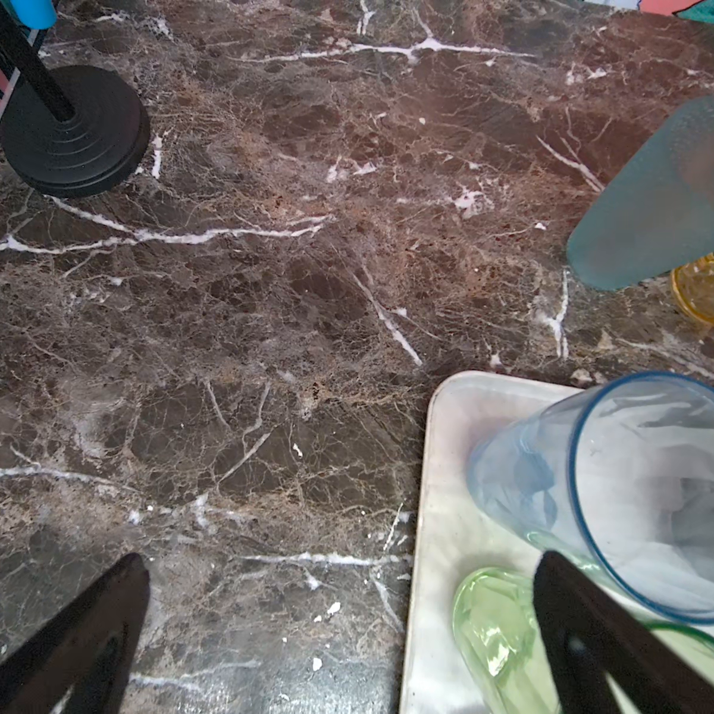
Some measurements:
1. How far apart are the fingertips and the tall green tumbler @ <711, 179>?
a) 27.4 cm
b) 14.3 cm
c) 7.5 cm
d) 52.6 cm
a)
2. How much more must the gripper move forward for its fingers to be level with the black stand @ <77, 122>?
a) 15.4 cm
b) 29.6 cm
b)
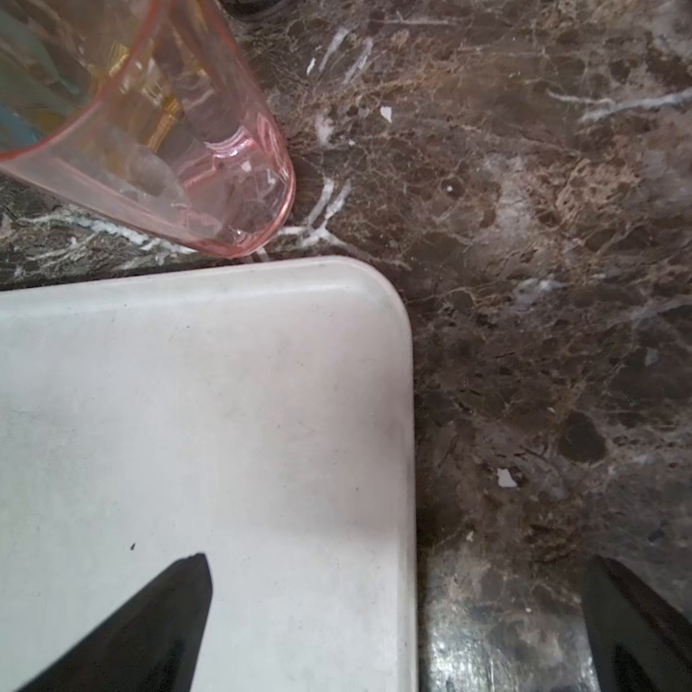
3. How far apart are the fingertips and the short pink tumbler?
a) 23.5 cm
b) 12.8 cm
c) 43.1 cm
b)
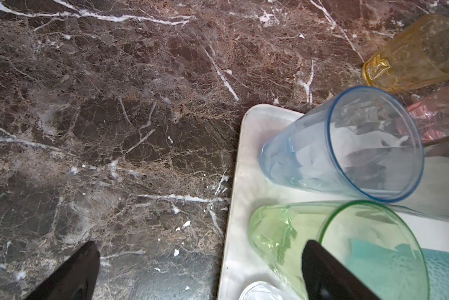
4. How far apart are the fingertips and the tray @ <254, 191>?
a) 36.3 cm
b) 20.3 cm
b)
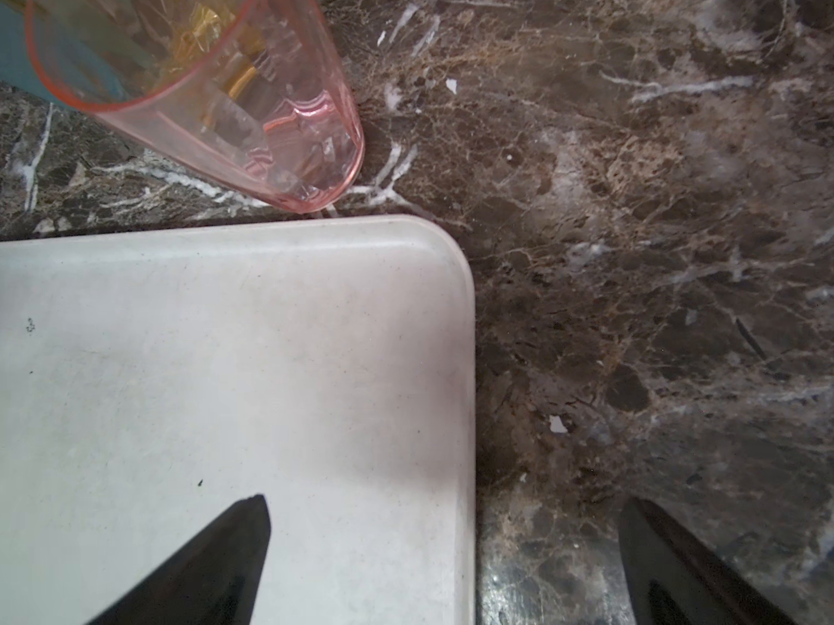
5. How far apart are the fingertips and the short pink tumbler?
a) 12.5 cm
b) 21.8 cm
a)
